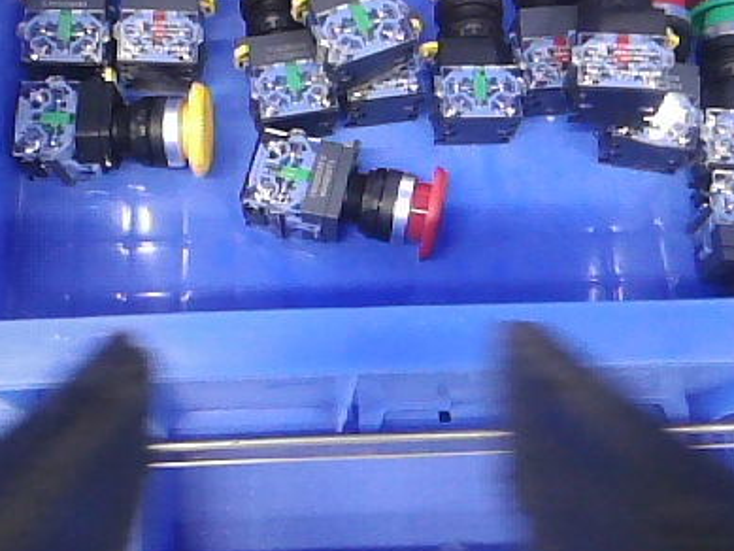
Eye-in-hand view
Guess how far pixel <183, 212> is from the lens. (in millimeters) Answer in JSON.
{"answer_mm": 374}

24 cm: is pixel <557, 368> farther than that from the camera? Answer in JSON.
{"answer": false}

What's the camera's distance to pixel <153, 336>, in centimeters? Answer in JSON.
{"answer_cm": 20.7}

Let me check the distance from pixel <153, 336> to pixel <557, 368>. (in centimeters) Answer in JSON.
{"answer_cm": 12.2}

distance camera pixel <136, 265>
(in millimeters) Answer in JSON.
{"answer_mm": 369}

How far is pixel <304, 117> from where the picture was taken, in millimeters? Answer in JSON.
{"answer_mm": 363}

